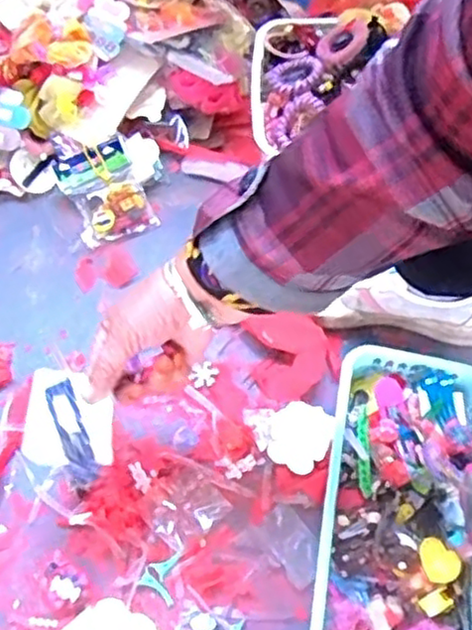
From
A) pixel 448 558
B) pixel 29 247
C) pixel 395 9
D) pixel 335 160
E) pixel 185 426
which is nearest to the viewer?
pixel 335 160

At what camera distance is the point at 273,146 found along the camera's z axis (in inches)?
26.79

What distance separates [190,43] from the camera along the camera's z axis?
76.7cm

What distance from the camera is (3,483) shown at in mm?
579

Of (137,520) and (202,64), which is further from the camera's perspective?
(202,64)

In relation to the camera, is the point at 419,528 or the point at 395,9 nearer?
the point at 419,528

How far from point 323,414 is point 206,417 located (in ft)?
0.348

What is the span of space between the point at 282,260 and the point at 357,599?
0.293 meters

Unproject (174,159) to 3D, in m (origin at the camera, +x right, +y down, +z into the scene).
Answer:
(-0.069, -0.173, 0.754)

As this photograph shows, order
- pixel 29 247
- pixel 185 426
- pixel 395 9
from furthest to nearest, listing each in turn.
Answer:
pixel 395 9 > pixel 29 247 > pixel 185 426

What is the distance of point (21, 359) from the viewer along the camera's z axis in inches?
24.99

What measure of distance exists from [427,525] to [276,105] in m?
0.423

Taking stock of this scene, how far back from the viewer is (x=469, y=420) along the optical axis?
613mm

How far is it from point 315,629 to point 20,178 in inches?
20.50

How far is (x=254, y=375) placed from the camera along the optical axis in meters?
0.646

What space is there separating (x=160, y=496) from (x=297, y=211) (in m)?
0.293

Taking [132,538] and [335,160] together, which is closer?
[335,160]

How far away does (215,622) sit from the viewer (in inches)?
20.91

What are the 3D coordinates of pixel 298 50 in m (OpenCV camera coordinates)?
(0.067, -0.283, 0.735)

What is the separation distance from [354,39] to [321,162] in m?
0.355

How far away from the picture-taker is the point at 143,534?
55.7cm

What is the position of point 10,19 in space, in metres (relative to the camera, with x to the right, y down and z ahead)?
(-0.250, -0.328, 0.741)

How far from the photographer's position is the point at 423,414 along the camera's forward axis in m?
0.607
